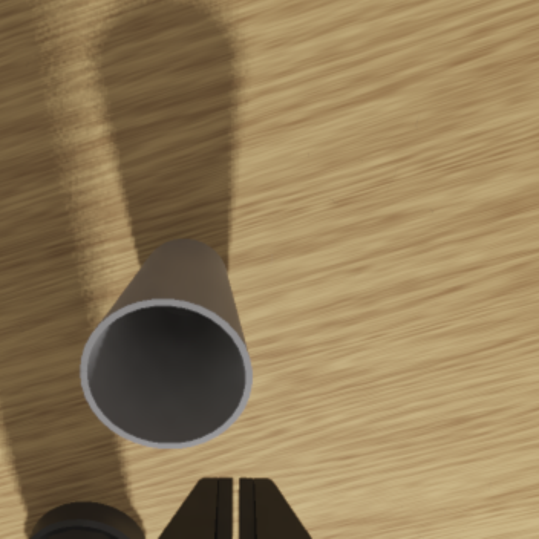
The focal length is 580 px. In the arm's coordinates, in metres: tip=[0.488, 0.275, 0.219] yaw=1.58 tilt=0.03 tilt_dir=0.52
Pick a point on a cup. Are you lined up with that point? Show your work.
Cup: pixel (170, 352)
Going straight down, the gripper lands at: (231, 154)
Error right in the picture ≈ -0.034 m
Error up in the picture ≈ -0.107 m
Picture right, in the arm's axes = (cos(yaw), sin(yaw)) = (cos(1.58), sin(1.58)) = (-0.009, 1.000)
Picture up, in the arm's axes = (-sin(yaw), cos(yaw)) = (-1.000, -0.009)
Move = error right × picture right + error up × picture up = -0.034 × (-0.009, 1.000) + (-0.107) × (-1.000, -0.009) = (0.107, -0.033) m
New position = tip + move = (0.488, 0.275) + (0.107, -0.033) = (0.595, 0.242) m
Length of the move = √(0.107² + (-0.033)²) = 0.112 m
Lined up (within 0.02 m)? 0.112 ≥ 0.02, so no
